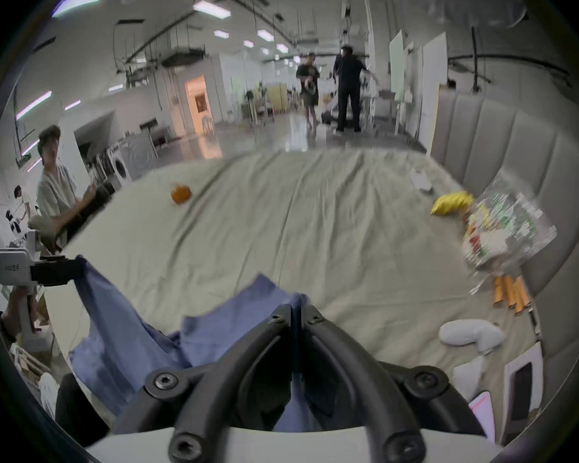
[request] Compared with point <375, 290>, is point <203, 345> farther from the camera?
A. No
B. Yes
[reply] A.
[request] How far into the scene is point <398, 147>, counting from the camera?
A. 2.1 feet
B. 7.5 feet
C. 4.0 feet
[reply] B.
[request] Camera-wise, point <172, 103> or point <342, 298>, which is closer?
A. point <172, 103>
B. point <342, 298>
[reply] B.
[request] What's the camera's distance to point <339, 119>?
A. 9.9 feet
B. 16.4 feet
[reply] A.
